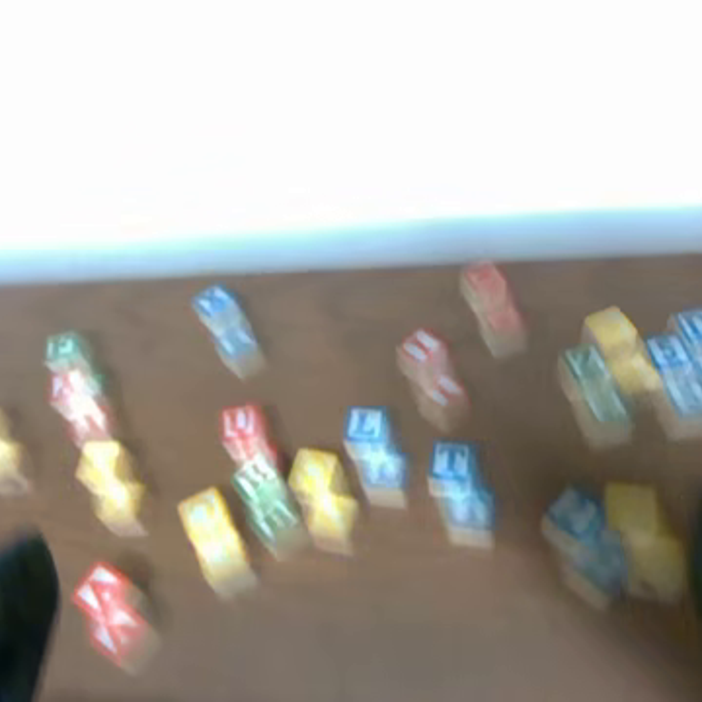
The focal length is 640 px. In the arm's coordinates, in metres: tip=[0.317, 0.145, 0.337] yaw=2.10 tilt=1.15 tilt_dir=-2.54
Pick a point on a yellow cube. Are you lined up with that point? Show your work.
Yellow cube: pixel (632, 507)
Spot straight below the gripper: below the image
Offset right in the image ≈ 0.129 m
Offset up in the image ≈ 0.156 m
Image right, in the arm's axes = (cos(yaw), sin(yaw)) = (cos(2.10), sin(2.10)) = (-0.505, 0.863)
Image up, in the arm's axes = (-sin(yaw), cos(yaw)) = (-0.863, -0.505)
Move = offset right * image right + offset up * image up = 0.129 * (-0.505, 0.863) + 0.156 * (-0.863, -0.505) = (-0.200, 0.033) m
New position = tip + move = (0.317, 0.145) + (-0.200, 0.033) = (0.117, 0.178) m
Length of the move = sqrt((-0.200)^2 + 0.033^2) = 0.203 m
Lined up (within 0.02 m)? 0.203 >= 0.02, so no
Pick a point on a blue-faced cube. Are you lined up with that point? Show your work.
Blue-faced cube: pixel (455, 459)
Spot straight below the gripper: below the image
Offset right in the image ≈ 0.017 m
Offset up in the image ≈ 0.198 m
Image right, in the arm's axes = (cos(yaw), sin(yaw)) = (cos(2.10), sin(2.10)) = (-0.505, 0.863)
Image up, in the arm's axes = (-sin(yaw), cos(yaw)) = (-0.863, -0.505)
Move = offset right * image right + offset up * image up = 0.017 * (-0.505, 0.863) + 0.198 * (-0.863, -0.505) = (-0.179, -0.085) m
New position = tip + move = (0.317, 0.145) + (-0.179, -0.085) = (0.138, 0.060) m
Length of the move = sqrt((-0.179)^2 + (-0.085)^2) = 0.198 m
Lined up (within 0.02 m)? 0.198 >= 0.02, so no
